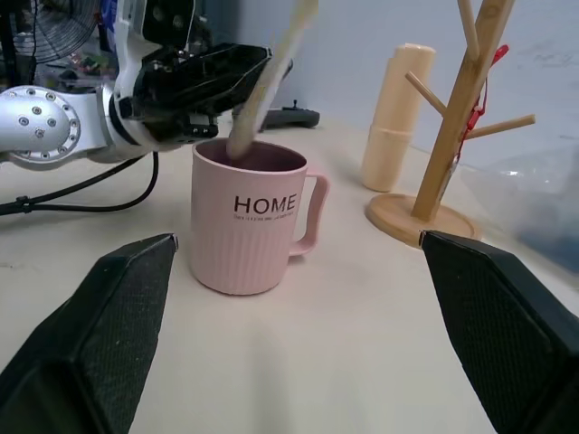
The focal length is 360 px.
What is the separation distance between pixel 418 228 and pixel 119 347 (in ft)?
1.228

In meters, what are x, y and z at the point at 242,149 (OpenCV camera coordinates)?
(-0.031, -0.047, 0.258)

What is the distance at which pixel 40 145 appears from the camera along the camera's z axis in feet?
0.851

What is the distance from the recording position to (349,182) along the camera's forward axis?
533 mm

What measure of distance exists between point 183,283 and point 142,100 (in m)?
0.132

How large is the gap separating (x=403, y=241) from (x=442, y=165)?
3.81 inches

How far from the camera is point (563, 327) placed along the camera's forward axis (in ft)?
0.190

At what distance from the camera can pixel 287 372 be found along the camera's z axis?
0.675ft

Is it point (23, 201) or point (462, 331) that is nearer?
point (462, 331)

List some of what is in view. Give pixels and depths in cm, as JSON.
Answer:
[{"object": "toothbrush", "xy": [264, 76], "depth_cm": 21.1}, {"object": "mug", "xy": [245, 221], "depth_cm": 23.0}]

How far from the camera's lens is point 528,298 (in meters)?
0.063

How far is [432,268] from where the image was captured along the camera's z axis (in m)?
0.097

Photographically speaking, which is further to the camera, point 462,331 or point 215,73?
point 215,73

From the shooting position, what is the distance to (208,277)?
0.255 metres

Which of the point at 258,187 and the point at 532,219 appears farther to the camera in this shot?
the point at 532,219

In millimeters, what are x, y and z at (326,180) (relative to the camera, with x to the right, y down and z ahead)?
(32, -28, 285)

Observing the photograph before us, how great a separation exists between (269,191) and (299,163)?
0.163ft

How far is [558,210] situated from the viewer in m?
0.384
